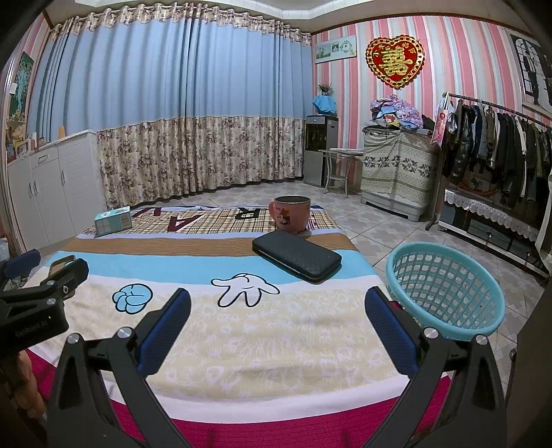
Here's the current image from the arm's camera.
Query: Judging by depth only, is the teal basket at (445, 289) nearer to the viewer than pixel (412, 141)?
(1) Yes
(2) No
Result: 1
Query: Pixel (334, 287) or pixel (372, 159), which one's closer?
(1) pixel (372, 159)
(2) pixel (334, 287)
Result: 2
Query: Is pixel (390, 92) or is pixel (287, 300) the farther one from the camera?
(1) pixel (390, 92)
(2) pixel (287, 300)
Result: 1
